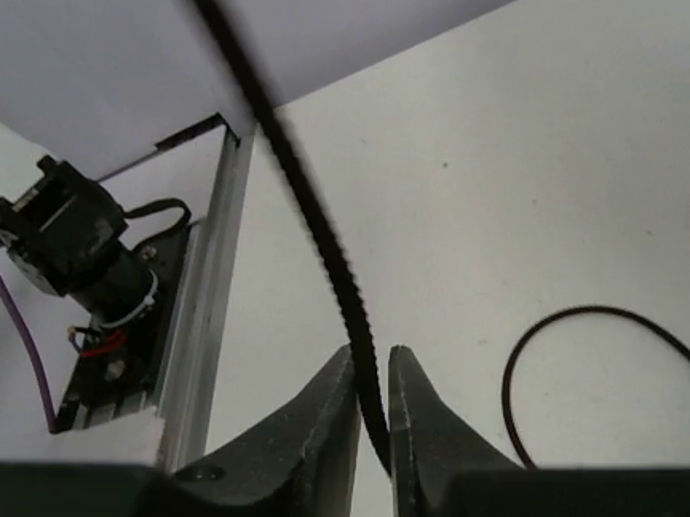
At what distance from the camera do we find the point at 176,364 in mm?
521

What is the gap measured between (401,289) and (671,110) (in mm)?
243

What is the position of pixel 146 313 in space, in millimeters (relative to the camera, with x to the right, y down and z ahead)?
(-176, 50, 571)

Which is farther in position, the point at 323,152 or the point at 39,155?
the point at 323,152

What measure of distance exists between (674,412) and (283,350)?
27.0 centimetres

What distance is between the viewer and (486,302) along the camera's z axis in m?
0.407

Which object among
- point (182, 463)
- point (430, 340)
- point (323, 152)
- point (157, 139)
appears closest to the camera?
point (430, 340)

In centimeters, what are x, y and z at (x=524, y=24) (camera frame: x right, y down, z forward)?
(18.7, -24.2, 64.5)

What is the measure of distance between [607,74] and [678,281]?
243 mm

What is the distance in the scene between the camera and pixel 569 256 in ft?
1.315

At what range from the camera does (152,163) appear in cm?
82.1

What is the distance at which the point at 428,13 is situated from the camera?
737mm

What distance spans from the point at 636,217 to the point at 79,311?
0.526m

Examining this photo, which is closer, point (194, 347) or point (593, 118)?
point (593, 118)

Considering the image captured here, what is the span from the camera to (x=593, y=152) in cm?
45.9

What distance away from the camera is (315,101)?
74.2 centimetres

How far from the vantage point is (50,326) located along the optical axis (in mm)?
654

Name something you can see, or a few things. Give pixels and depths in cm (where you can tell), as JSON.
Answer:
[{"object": "metal rail", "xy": [200, 331], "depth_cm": 54.2}, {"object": "cable", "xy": [309, 203]}]
